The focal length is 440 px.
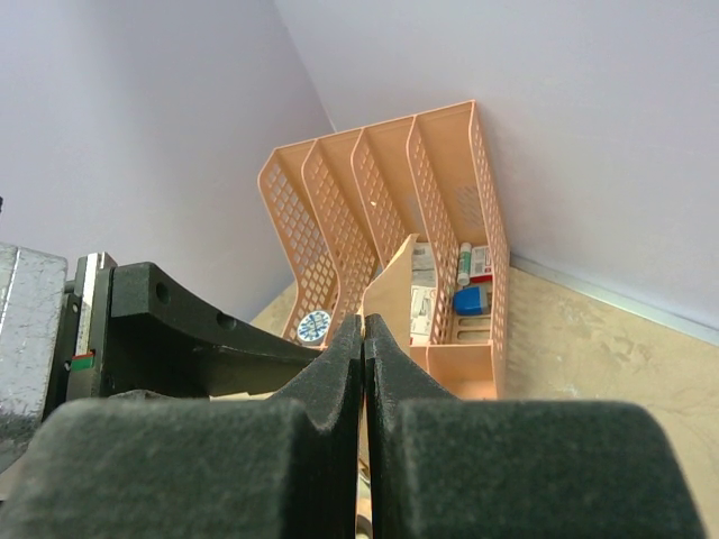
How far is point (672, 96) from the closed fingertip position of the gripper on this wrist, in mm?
428

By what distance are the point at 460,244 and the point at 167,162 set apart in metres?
0.510

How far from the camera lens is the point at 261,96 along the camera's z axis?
0.782m

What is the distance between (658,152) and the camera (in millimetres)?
452

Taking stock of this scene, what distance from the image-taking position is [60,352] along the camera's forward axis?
13.2 cm

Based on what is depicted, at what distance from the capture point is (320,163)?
26.84 inches

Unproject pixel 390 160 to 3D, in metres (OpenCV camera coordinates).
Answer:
(0.035, -0.174, 0.666)

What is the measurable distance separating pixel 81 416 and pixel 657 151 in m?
0.549

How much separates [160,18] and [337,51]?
0.270 metres

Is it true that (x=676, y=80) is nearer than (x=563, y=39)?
Yes

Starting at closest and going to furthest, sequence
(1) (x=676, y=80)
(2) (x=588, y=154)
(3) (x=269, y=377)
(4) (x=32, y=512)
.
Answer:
(4) (x=32, y=512), (3) (x=269, y=377), (1) (x=676, y=80), (2) (x=588, y=154)

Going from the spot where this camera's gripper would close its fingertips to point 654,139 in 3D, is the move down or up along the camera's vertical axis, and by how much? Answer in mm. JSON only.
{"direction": "up", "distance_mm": 155}

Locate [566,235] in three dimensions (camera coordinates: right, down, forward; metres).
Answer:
(0.288, -0.058, 0.633)

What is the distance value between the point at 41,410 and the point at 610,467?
0.138 metres

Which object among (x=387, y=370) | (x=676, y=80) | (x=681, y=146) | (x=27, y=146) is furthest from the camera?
(x=27, y=146)

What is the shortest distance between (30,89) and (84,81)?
6.6cm

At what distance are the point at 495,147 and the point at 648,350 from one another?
0.332 meters

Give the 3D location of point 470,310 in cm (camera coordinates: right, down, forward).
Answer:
(15.7, 5.4, 67.4)

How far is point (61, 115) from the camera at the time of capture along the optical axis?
61.2cm

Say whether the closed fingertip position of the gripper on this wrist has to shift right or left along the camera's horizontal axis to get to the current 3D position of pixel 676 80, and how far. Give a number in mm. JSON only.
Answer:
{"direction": "right", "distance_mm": 284}

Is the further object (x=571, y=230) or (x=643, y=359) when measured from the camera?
(x=571, y=230)

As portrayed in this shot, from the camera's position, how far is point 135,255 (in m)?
0.739

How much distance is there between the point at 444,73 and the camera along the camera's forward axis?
1.946 feet

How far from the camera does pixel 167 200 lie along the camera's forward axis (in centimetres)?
74.3

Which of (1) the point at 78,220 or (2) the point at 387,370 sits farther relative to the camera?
(1) the point at 78,220

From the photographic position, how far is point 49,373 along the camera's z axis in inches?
4.90

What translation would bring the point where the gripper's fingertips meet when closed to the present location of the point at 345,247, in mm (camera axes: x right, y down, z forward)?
(-35, -62, 587)
